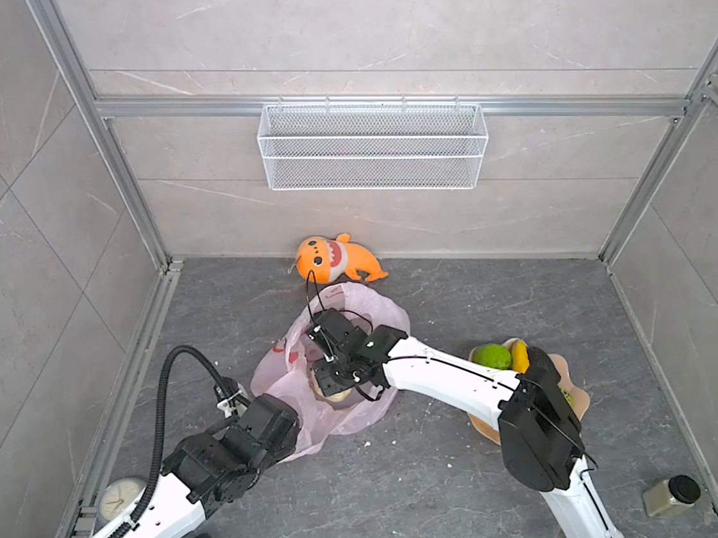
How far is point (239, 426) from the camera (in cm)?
59.1
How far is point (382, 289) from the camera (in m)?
1.168
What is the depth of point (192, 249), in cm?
124.7
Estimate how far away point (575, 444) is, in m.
0.571
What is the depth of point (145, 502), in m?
0.489
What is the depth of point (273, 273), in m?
1.204
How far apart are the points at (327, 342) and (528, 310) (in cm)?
60.7
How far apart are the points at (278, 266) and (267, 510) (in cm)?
59.8
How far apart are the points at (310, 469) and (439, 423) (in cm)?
26.9
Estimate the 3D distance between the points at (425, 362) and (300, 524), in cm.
41.9
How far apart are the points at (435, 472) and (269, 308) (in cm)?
53.6
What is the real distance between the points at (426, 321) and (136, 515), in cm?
75.4
